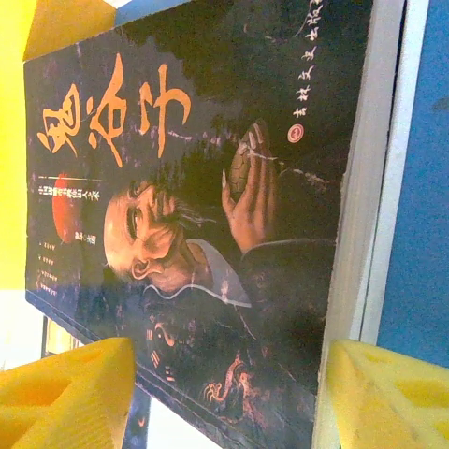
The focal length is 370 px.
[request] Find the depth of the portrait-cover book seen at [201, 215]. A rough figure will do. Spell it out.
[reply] five inches
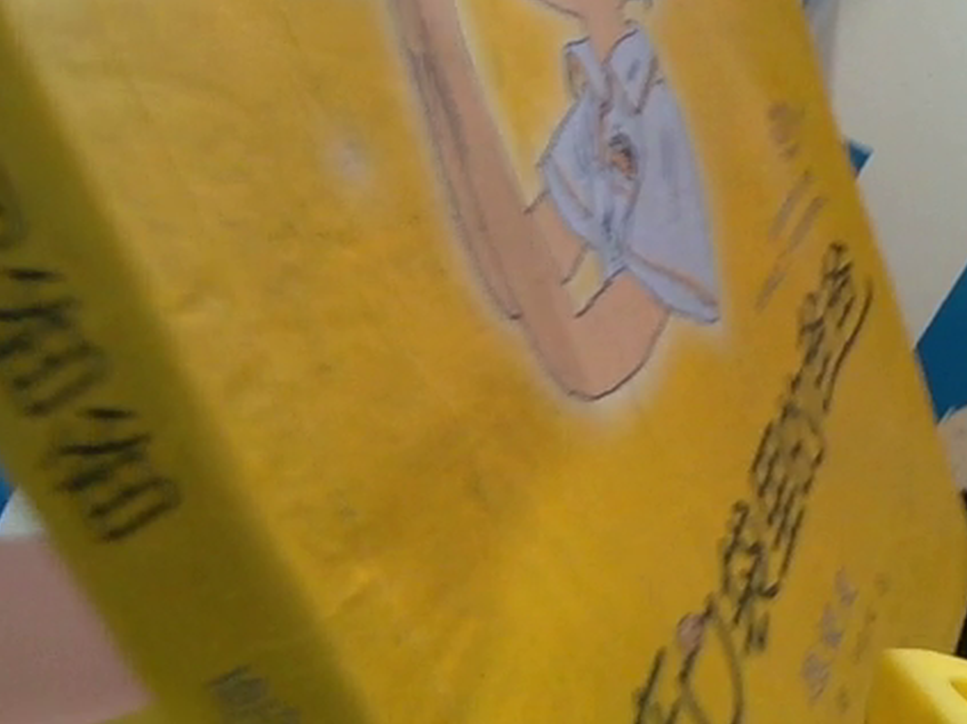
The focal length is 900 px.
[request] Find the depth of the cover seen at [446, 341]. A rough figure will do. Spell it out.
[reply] three inches
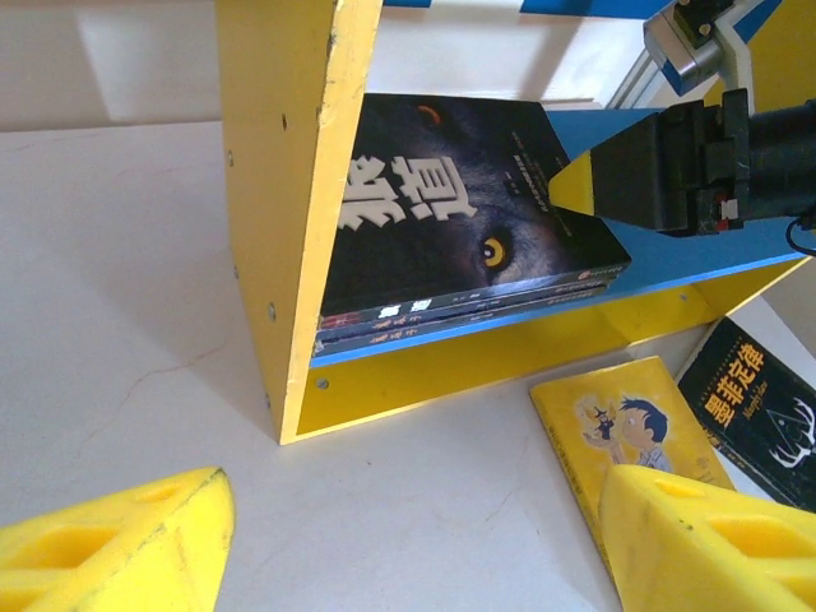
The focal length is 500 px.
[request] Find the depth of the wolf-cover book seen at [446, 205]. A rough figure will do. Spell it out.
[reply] twelve inches
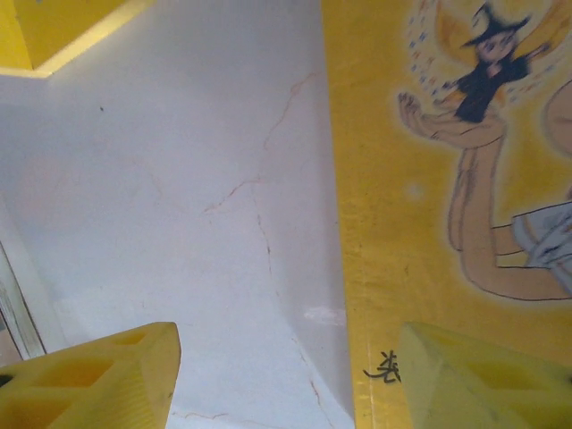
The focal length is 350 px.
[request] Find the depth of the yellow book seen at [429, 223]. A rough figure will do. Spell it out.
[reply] five inches
